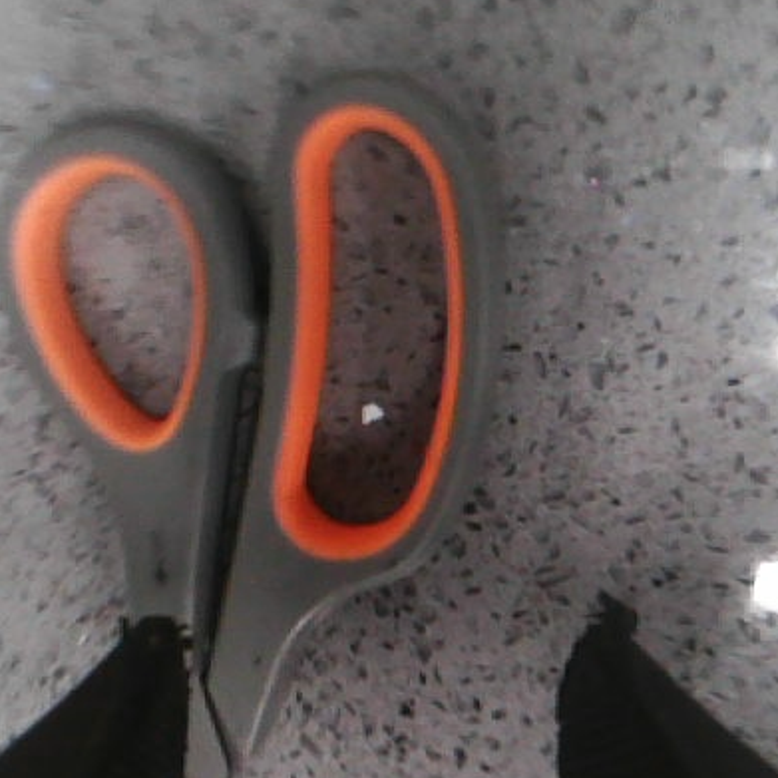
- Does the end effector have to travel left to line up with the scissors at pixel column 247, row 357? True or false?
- true
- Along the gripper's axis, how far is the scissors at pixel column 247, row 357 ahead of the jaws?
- 1.6 in
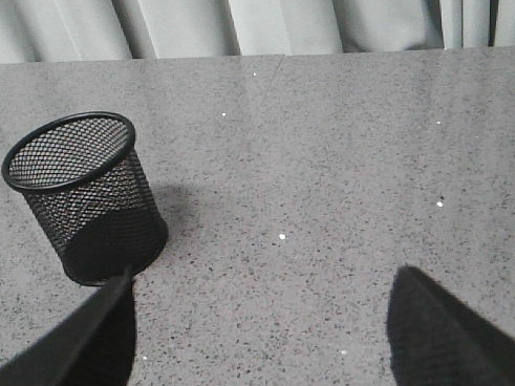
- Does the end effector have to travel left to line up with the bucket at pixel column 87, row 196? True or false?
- true
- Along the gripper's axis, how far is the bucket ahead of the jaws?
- 8.2 in
